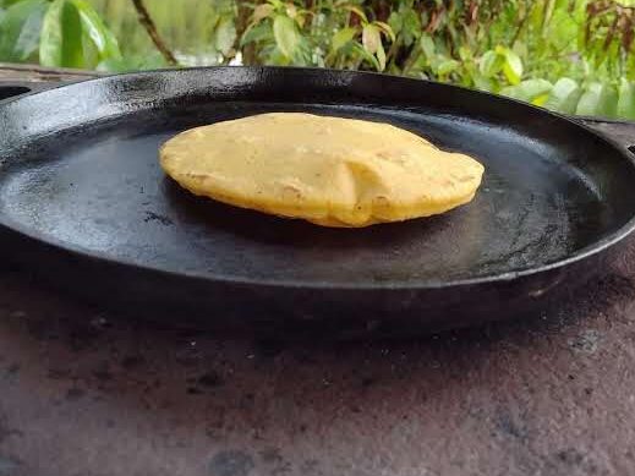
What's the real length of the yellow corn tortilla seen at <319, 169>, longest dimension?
5.7 inches
